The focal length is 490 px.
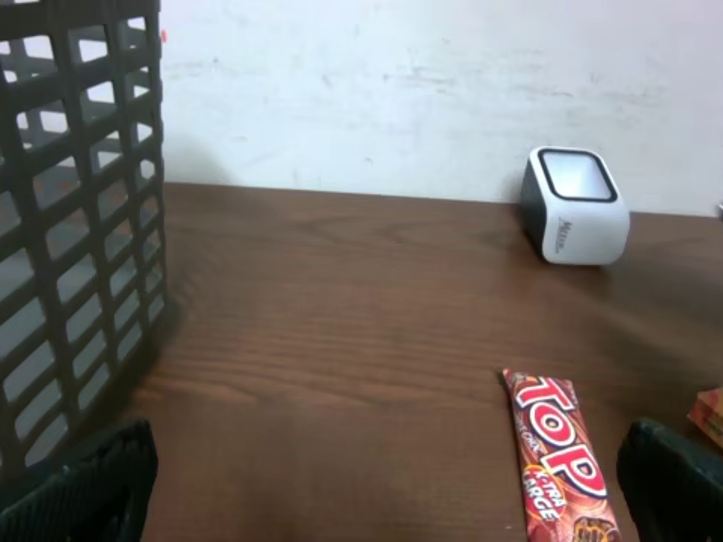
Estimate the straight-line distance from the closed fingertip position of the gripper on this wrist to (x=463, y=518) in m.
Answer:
0.20

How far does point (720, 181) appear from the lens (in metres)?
0.60

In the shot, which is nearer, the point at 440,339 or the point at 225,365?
the point at 225,365

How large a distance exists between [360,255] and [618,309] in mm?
246

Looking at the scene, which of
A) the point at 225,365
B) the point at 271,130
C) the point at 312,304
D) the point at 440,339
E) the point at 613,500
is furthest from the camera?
the point at 271,130

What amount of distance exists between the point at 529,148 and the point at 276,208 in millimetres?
312

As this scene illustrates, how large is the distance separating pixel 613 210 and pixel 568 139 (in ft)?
0.48

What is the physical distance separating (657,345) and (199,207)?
47.9 centimetres

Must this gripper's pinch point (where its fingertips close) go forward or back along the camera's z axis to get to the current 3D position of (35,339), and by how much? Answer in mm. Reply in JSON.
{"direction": "forward", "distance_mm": 105}

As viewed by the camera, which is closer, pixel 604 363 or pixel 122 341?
pixel 122 341

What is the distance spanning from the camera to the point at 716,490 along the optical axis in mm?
68

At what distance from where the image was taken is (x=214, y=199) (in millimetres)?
580

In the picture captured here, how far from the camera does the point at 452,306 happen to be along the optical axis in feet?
1.39

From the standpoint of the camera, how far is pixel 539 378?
0.32m

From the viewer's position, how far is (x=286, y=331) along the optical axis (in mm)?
382

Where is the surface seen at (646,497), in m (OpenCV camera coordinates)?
(0.052, 0.041, 0.085)

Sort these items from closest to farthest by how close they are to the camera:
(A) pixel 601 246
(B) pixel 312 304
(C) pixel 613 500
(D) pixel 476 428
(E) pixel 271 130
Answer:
(C) pixel 613 500 < (D) pixel 476 428 < (B) pixel 312 304 < (A) pixel 601 246 < (E) pixel 271 130

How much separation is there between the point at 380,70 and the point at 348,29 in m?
0.05

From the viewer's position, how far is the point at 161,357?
1.151ft

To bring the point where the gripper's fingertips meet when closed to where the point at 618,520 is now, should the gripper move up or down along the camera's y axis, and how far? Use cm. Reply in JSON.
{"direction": "down", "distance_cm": 10.0}

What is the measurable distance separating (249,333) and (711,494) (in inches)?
13.35

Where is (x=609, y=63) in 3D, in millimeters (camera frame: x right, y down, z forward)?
(278, -233, 533)

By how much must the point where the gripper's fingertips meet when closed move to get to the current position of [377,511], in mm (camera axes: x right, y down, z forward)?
(5, 94, 164)

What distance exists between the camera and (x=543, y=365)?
0.36 metres

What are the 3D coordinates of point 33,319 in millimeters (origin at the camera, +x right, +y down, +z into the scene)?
(-131, 20, 201)

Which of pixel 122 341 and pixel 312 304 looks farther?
pixel 312 304

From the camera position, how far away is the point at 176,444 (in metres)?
0.29
